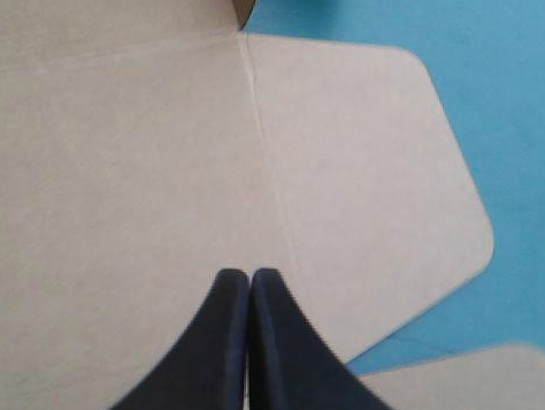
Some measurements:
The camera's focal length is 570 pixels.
Find the distance between the spot at <458, 291> and the camera. No need to be exact. Around 277 mm.
Would the spot at <462, 314> be more than 550 mm from the camera in this shot? True or false? False.
Of the spot at <201, 340> and the spot at <167, 242>, which sits deeper in the scene? The spot at <167, 242>.
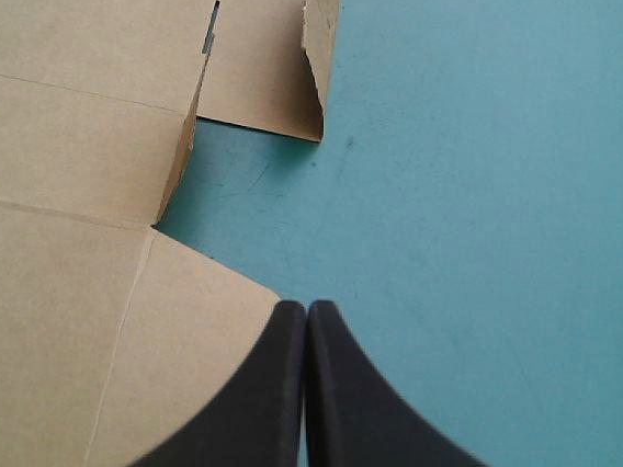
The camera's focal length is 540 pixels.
Find the distance between the spot at <19, 277> and the camera. No need to be exact. Around 332 mm.
Would the spot at <163, 132> be more than 500 mm from the camera in this shot? True or false? False.
Of the spot at <251, 450> and the spot at <174, 265>, which sits deeper in the scene? The spot at <174, 265>.
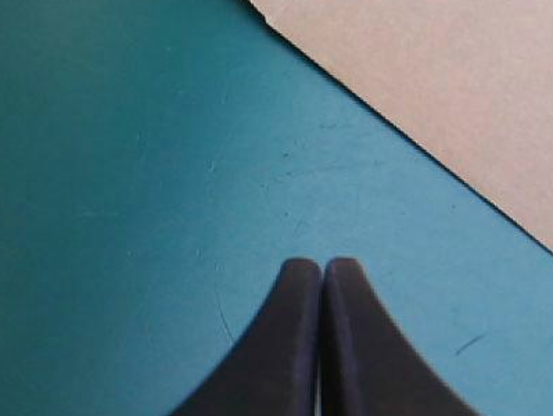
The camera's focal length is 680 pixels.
Find the distance between the spot at <521, 29> and the camera. No need to be exact. Around 285 mm.
Would the spot at <415, 240> be more than 100 mm from the camera in this shot? True or false? True.
Of the spot at <205, 7> and the spot at <470, 348>, which sits deeper in the scene? The spot at <205, 7>.
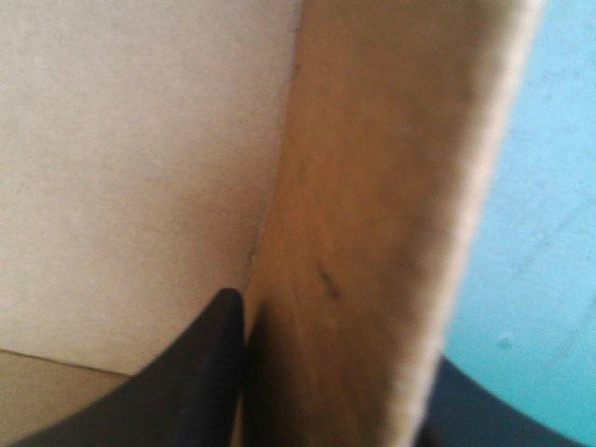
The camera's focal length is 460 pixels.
Find the distance between the spot at <101, 224> and the camera. No need to be exact. Around 149 mm.
Would the spot at <221, 34> be more than 56 mm from the camera in this shot? True or false? True.
Of the spot at <150, 64> and the spot at <549, 376>, which sits deeper in the scene? The spot at <549, 376>.
